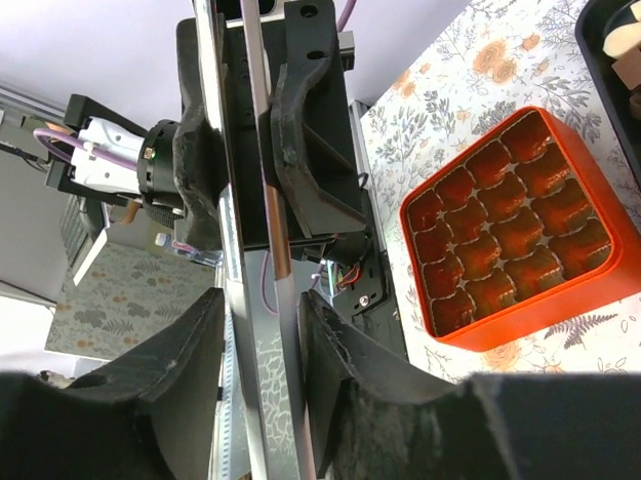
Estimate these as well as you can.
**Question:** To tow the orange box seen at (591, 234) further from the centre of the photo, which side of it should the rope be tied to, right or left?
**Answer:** right

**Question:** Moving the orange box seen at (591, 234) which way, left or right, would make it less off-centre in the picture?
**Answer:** left

